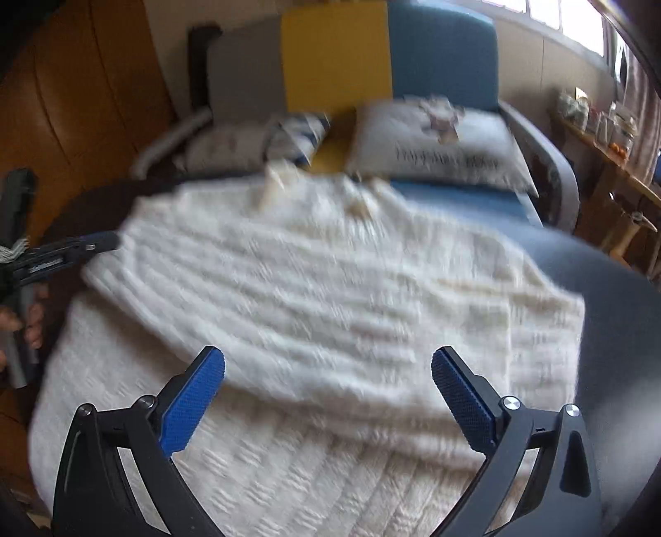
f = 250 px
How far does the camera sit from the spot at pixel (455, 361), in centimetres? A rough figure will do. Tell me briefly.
The spot at pixel (455, 361) sits 9 cm from the camera.
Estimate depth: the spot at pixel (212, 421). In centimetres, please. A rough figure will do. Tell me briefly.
The spot at pixel (212, 421) appears at a camera distance of 13 cm.
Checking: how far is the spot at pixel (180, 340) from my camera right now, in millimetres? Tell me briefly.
In this image, the depth of the spot at pixel (180, 340) is roughly 145 mm.
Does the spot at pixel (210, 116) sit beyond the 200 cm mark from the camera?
No
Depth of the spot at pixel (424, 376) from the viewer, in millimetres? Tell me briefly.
The spot at pixel (424, 376) sits 120 mm from the camera.
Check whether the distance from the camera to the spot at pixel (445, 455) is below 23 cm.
Yes
